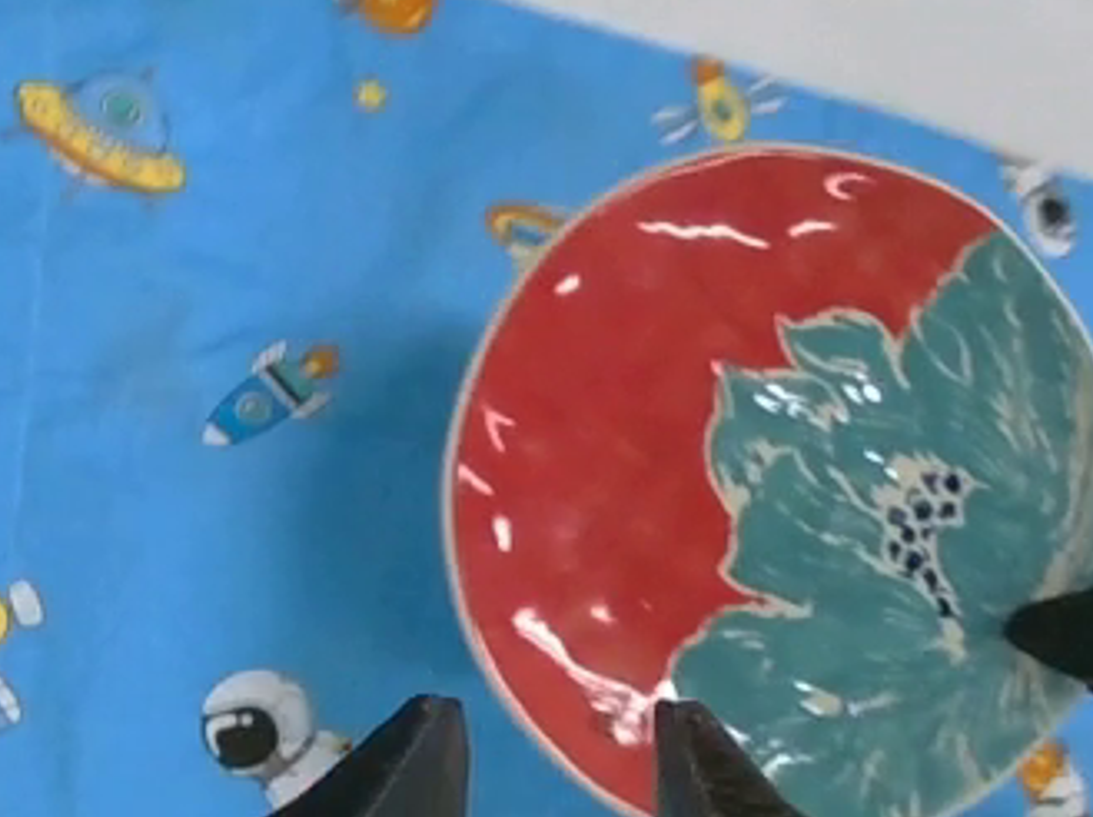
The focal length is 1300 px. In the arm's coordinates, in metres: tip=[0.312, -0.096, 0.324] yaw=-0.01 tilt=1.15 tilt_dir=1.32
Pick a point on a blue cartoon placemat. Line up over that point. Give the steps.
Blue cartoon placemat: pixel (264, 167)
Spot straight below the gripper: (126, 802)
Gap right in the image ≈ 0.029 m
Gap up in the image ≈ 0.218 m
Image right, in the arm's axes = (cos(yaw), sin(yaw)) = (cos(-0.01), sin(-0.01)) = (1.000, -0.010)
Image up, in the arm's axes = (-sin(yaw), cos(yaw)) = (0.010, 1.000)
Move = gap right × image right + gap up × image up = 0.029 × (1.000, -0.010) + 0.218 × (0.010, 1.000) = (0.031, 0.218) m
Target = tip + move = (0.312, -0.096) + (0.031, 0.218) = (0.343, 0.122) m
Distance to move = √(0.031² + 0.218²) = 0.220 m
Lined up already (within 0.02 m)? 0.220 ≥ 0.02, so no
